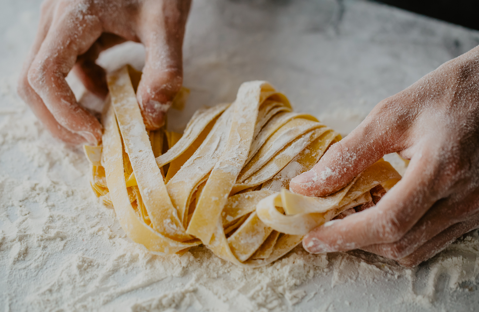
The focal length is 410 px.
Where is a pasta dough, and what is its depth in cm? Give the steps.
Pixel: (218, 174)
Edge pixels: (86, 155), (391, 186)
Span in pixels = sqrt((391 - 86)^2 + (186 - 155)^2) = 307 px
Actual span ≈ 17.5 cm
Distance = focal length * actual span / span in pixels = 410 * 17.5 / 307 = 23.4 cm
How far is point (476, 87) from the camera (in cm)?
22.1
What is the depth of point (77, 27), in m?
0.28
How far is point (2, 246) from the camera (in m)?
0.23
